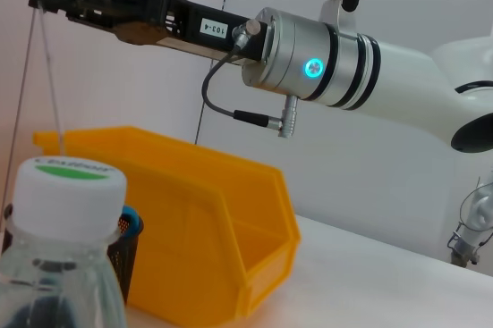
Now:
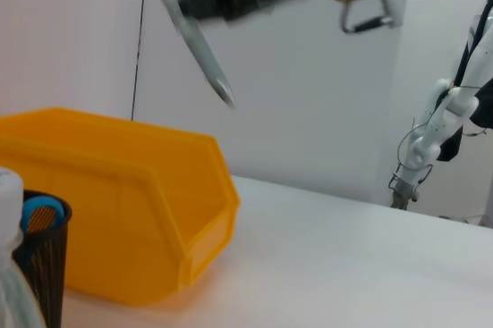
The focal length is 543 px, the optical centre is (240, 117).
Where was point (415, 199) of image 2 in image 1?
[475, 262]
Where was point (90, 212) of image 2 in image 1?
[156, 229]
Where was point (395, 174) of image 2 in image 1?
[456, 233]
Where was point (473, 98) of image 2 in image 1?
out of view
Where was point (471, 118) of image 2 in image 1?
out of view
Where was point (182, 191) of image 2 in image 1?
[243, 221]
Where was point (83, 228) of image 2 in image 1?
[147, 244]
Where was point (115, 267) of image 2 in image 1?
[174, 288]
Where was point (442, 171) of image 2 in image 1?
out of view
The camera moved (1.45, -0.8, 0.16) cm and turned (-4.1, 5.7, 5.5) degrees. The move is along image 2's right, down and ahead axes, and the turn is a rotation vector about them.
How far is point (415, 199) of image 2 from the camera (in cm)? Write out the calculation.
Same point in image 1: (475, 262)
Lens distortion: small
Corrected for the turn = (475, 262) rotated by (4.1, -5.7, -5.5) degrees = (421, 197)
Disparity in x = 421 - 415 = 6 px, too small to triangulate
Estimated depth ~ 198.2 cm
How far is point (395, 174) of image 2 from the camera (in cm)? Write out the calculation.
Same point in image 1: (456, 233)
Lens distortion: small
Corrected for the turn = (456, 233) rotated by (4.1, -5.7, -5.5) degrees = (401, 172)
Disparity in x = 401 - 395 = 6 px, too small to triangulate
Estimated depth ~ 201.9 cm
